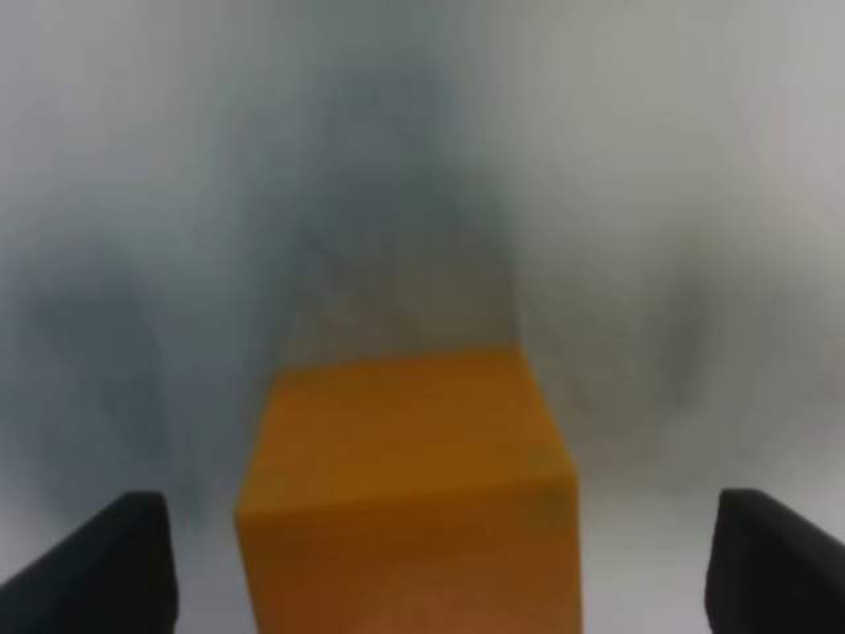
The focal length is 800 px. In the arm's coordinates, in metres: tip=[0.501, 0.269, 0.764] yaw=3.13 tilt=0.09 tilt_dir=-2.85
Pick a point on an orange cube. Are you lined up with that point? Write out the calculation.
Orange cube: at (411, 462)
Where the gripper would land: (451, 517)
Error right in the picture ≈ -0.006 m
Error up in the picture ≈ 0.015 m
Picture right, in the arm's axes = (cos(yaw), sin(yaw)) = (cos(3.13), sin(3.13)) = (-1.000, 0.012)
Picture up, in the arm's axes = (-sin(yaw), cos(yaw)) = (-0.012, -1.000)
Move = error right × picture right + error up × picture up = -0.006 × (-1.000, 0.012) + 0.015 × (-0.012, -1.000) = (0.006, -0.015) m
Goal = tip + move = (0.501, 0.269) + (0.006, -0.015) = (0.507, 0.254) m
Distance to move = √(0.006² + (-0.015)²) = 0.016 m
Lined up (within 0.02 m)? 0.016 < 0.02, so yes
